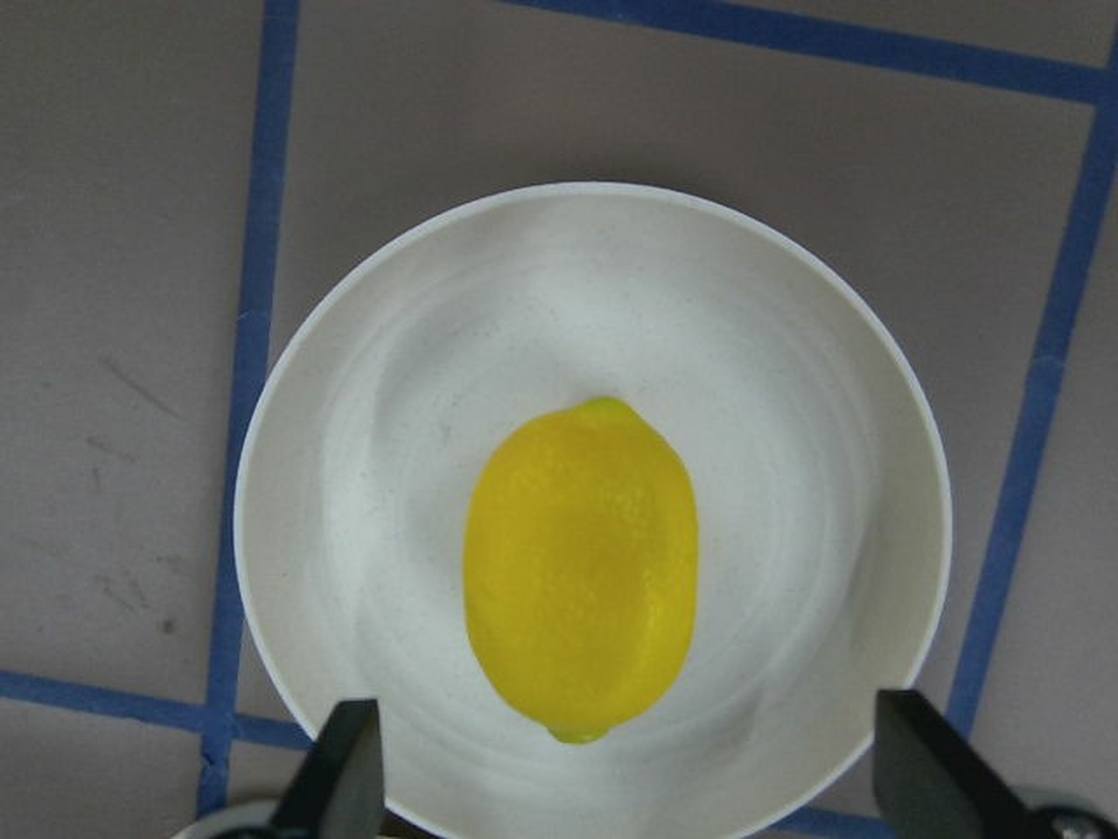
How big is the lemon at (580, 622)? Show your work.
Real size ≈ 8.5 cm
Opposite edges: (580, 406), (580, 741)
Size in the image = 741 − 406 = 335 px
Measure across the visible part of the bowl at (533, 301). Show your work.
Real size ≈ 19.6 cm
Opposite edges: (234, 511), (949, 511)
Size in the image = 949 − 234 = 715 px
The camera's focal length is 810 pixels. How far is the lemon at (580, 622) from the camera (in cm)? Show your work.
Depth = focal length × real size ÷ size in the image = 810 × 8.5 ÷ 335 = 20.6 cm
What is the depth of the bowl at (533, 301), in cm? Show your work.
Depth = focal length × real size ÷ size in the image = 810 × 19.6 ÷ 715 = 22.2 cm
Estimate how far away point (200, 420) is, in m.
0.249
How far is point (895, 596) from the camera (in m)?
0.234
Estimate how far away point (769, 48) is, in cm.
22.3
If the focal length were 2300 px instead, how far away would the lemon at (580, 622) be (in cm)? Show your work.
Depth = focal length × real size ÷ size in the image = 2300 × 8.5 ÷ 335 = 58.4 cm
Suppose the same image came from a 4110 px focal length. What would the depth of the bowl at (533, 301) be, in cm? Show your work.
Depth = focal length × real size ÷ size in the image = 4110 × 19.6 ÷ 715 = 112.7 cm
